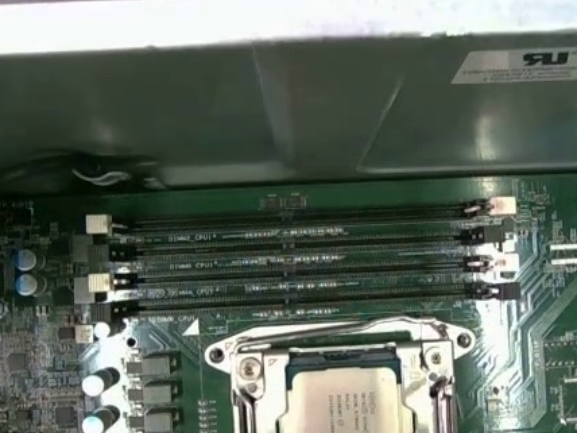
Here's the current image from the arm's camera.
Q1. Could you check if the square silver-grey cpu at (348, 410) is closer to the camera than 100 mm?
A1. no

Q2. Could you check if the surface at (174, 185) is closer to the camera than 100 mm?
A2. no

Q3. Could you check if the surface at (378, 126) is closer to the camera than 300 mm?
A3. yes

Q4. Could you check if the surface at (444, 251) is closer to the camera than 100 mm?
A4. no

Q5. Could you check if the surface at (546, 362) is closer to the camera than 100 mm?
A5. no

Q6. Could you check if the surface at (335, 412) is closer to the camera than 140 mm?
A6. no

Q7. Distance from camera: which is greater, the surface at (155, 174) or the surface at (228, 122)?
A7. surface at (155, 174)

